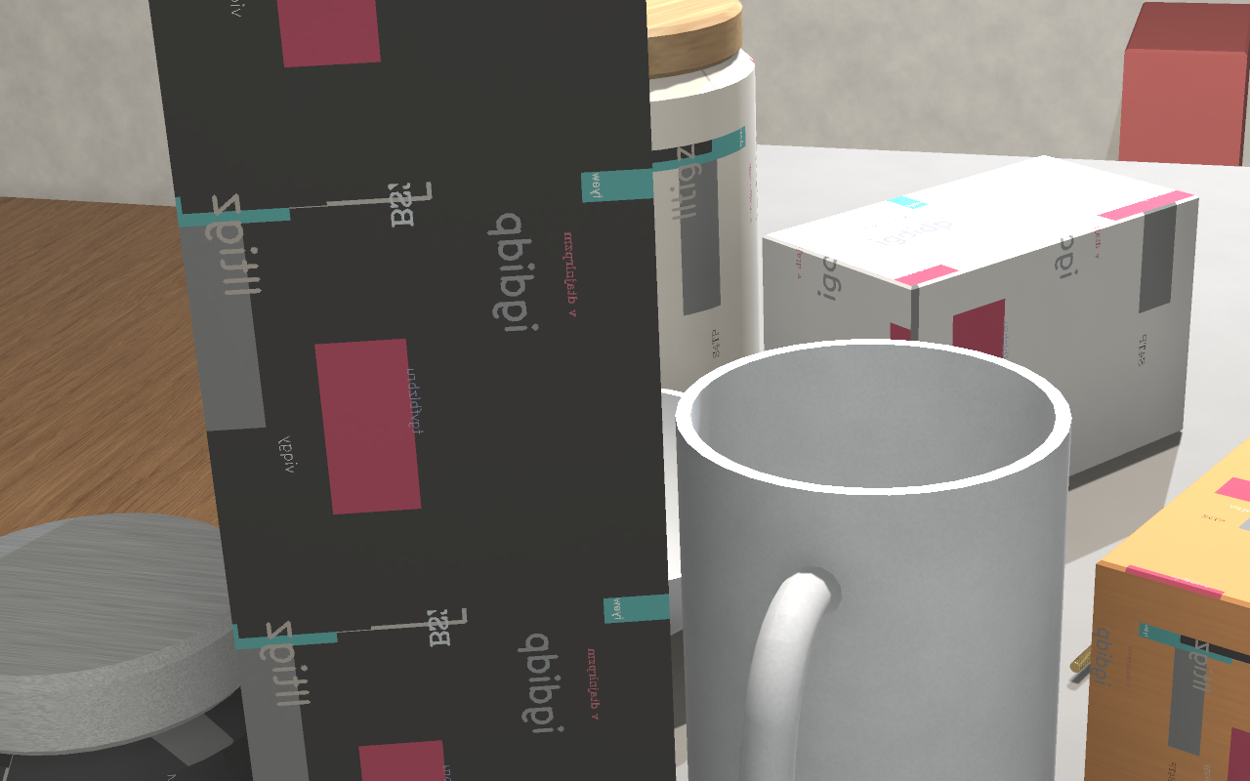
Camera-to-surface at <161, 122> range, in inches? 142.0
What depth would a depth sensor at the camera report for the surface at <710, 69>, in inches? 23.4
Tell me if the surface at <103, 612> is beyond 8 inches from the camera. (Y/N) Y.
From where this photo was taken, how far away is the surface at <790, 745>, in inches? 13.9
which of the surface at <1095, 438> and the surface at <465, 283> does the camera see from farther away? surface at <1095, 438>
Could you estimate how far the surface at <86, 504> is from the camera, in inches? 98.6
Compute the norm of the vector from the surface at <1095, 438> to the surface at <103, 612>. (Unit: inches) 14.4
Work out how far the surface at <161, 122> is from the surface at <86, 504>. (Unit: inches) 50.4
